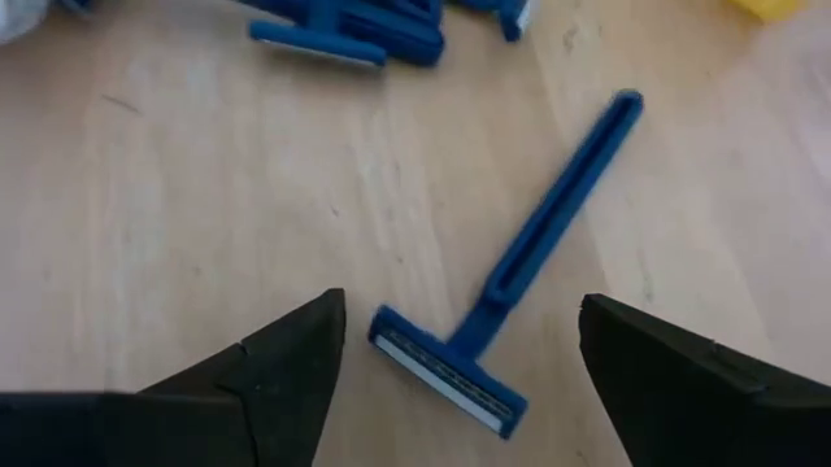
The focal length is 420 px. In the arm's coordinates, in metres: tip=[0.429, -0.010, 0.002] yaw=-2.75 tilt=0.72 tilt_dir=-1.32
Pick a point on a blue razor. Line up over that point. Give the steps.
Blue razor: at (520, 274)
Spot straight below the gripper: (455, 308)
Gap right in the picture: about 0.018 m
Gap up in the picture: about 0.009 m
Picture right, in the arm's axes = (cos(yaw), sin(yaw)) = (cos(-2.75), sin(-2.75)) = (-0.924, -0.382)
Picture up, in the arm's axes = (-sin(yaw), cos(yaw)) = (0.382, -0.924)
Move = gap right * picture right + gap up * picture up = 0.018 * (-0.924, -0.382) + 0.009 * (0.382, -0.924) = (-0.013, -0.015) m
Goal = tip + move = (0.429, -0.010) + (-0.013, -0.015) = (0.416, -0.025) m
Length of the move = sqrt((-0.013)^2 + (-0.015)^2) = 0.01985 m
Lined up before moving (within 0.02 m)? 0.01985 < 0.02, so yes
